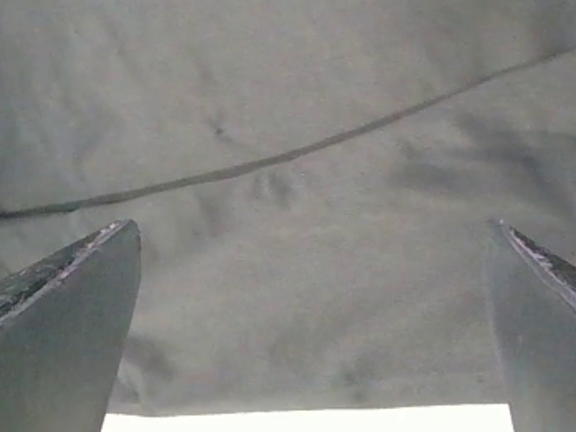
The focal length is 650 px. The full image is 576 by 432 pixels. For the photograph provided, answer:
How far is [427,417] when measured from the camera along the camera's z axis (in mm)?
266

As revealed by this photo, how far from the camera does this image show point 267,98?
24.9 centimetres

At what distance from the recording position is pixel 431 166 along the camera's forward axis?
0.229 meters

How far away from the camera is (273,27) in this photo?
23.8cm

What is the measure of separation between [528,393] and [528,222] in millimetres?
118

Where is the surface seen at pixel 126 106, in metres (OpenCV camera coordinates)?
(-0.069, -0.047, 0.280)

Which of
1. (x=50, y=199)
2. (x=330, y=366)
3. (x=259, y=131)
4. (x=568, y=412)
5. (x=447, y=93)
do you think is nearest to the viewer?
(x=568, y=412)

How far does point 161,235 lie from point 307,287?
71 mm

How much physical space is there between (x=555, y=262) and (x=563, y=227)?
0.371 ft

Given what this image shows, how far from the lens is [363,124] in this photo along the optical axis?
0.236 m

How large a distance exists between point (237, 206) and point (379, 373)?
0.089 metres

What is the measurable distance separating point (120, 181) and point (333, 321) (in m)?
0.113

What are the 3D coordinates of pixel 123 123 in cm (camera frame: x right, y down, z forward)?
(-7.1, -4.0, 28.3)

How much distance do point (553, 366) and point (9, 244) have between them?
0.299 metres

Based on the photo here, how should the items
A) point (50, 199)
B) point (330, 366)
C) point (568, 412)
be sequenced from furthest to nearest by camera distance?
1. point (50, 199)
2. point (330, 366)
3. point (568, 412)

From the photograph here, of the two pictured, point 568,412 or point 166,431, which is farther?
point 166,431

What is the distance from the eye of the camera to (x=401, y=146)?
9.11 inches

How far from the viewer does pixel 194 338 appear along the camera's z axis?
1.006ft

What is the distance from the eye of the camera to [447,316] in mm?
246

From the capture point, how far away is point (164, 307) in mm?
309

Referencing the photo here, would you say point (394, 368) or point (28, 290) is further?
point (394, 368)

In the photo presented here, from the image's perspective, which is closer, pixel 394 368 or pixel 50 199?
pixel 394 368

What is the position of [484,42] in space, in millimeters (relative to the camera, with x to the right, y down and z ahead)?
(65, -57, 207)
